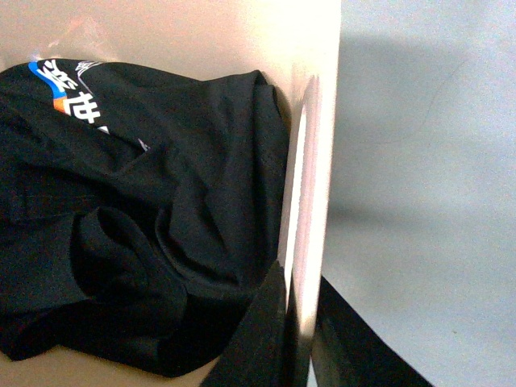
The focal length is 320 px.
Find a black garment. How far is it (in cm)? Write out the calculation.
Location: (142, 173)
Edges: (128, 364), (146, 67)
Apparent size = sqrt((146 - 128)^2 + (364 - 67)^2) = 298 px
Actual size ≈ 22.3 cm
Distance from the camera = focal length * actual size / apparent size = 320 * 22.3 / 298 = 23.9 cm
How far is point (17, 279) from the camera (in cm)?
23.6
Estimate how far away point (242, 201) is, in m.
0.207
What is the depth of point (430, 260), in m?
0.299
